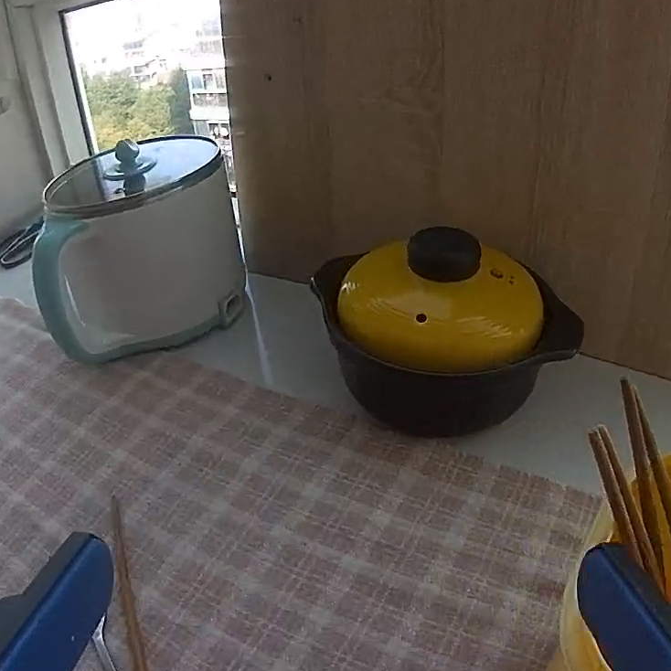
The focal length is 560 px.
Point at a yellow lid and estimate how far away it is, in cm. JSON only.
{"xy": [439, 302], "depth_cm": 35.2}
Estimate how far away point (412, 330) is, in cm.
34.7
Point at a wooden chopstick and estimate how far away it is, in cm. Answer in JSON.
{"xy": [140, 640], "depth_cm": 28.8}
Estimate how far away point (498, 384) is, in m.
0.34
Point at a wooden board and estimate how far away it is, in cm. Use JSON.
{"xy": [617, 66], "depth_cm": 31.3}
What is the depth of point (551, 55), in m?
0.33
